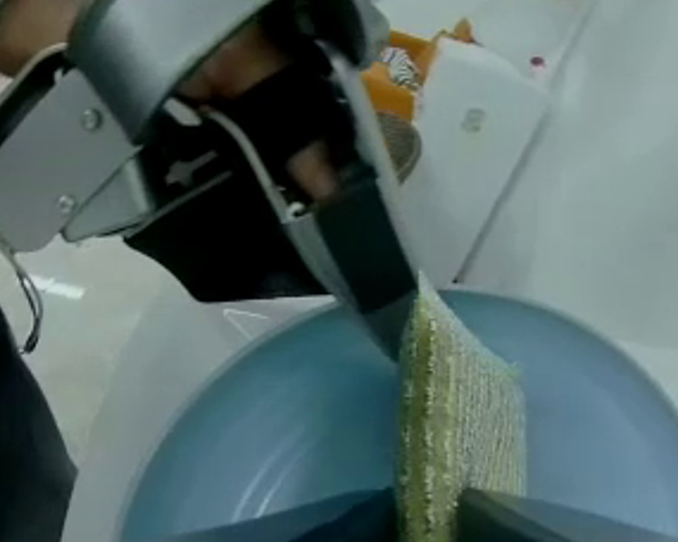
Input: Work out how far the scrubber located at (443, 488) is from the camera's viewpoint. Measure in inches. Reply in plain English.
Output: The depth is 3.2 inches.
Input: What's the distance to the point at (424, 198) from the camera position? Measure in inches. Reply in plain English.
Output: About 40.2 inches.
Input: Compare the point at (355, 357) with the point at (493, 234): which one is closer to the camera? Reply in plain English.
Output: The point at (355, 357) is closer.
